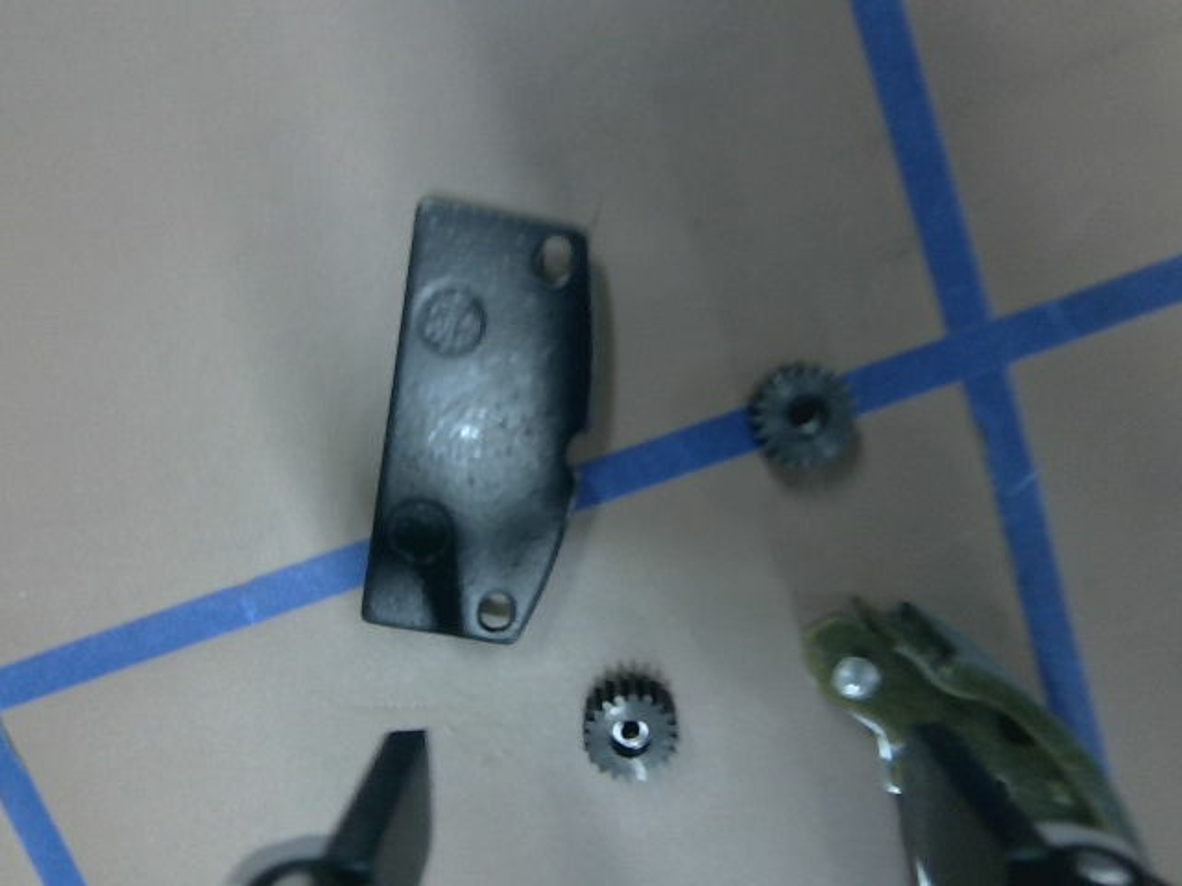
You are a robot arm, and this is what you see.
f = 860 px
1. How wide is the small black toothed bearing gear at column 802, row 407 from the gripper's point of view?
Best guess: 2.1 cm.
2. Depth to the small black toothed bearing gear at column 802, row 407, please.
It's roughly 17.8 cm from the lens.
